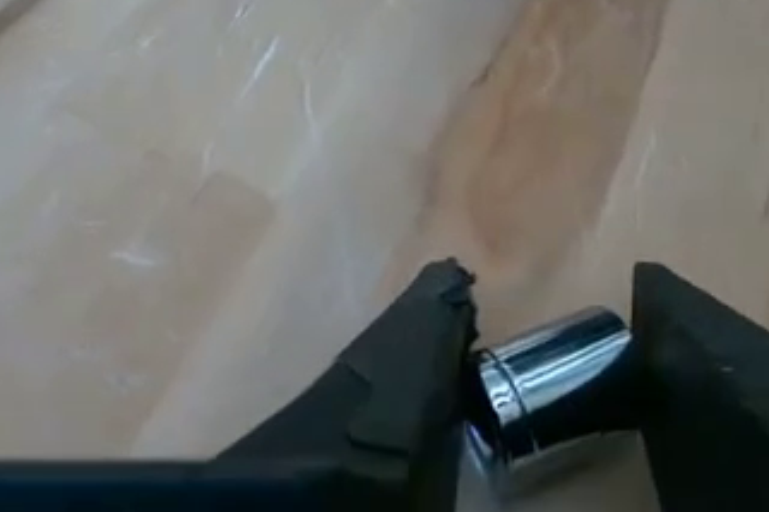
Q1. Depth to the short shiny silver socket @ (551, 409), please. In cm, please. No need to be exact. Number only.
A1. 8

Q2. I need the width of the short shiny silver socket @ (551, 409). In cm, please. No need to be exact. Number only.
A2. 2

